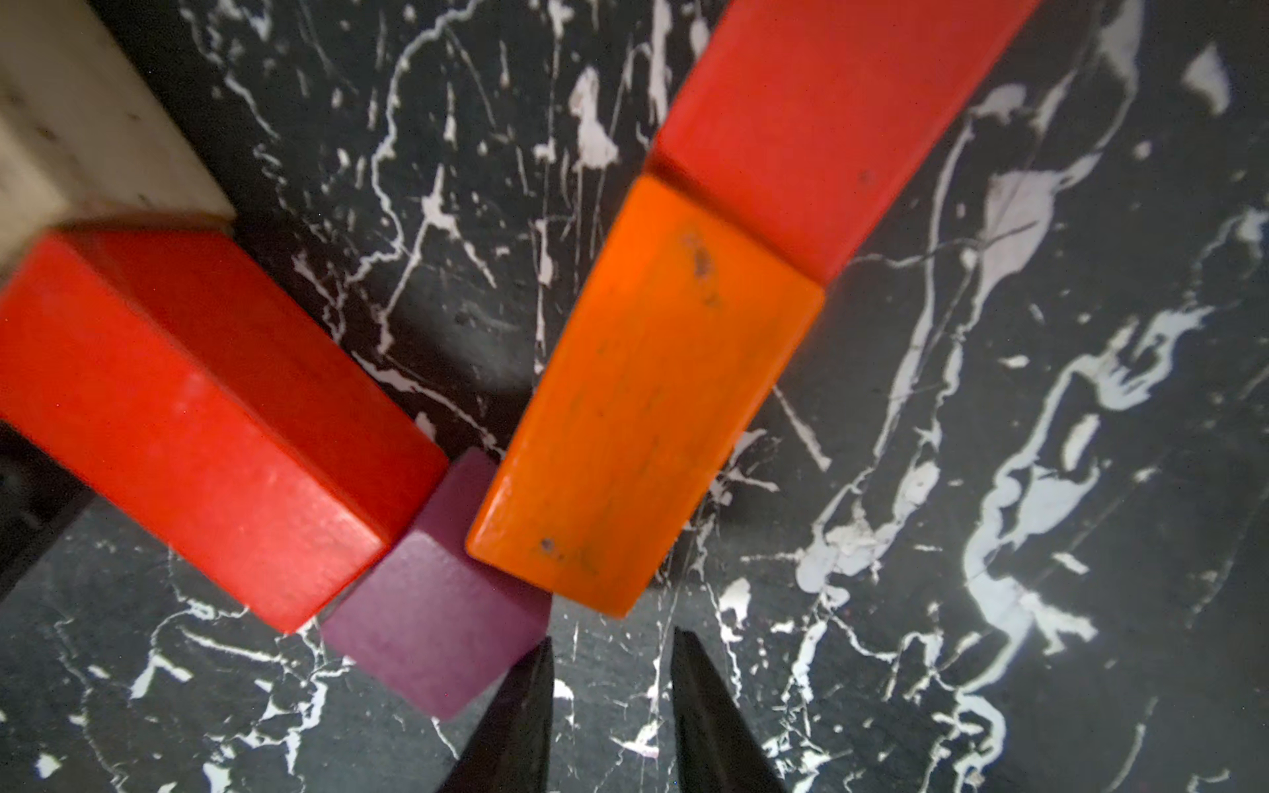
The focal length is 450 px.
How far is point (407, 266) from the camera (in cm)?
8.7
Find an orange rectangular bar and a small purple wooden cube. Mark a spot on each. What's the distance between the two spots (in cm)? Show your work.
Orange rectangular bar: pixel (638, 412), depth ≈ 6.4 cm
Small purple wooden cube: pixel (439, 618), depth ≈ 7.5 cm
Difference in the image plane ≈ 4.6 cm
Depth difference = 7.5 - 6.4 = 1.1 cm
Distance = sqrt(difference in the image plane^2 + depth difference^2) = sqrt(4.6^2 + 1.1^2) = 4.7 cm
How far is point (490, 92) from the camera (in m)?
0.078
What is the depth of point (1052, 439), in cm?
9.8
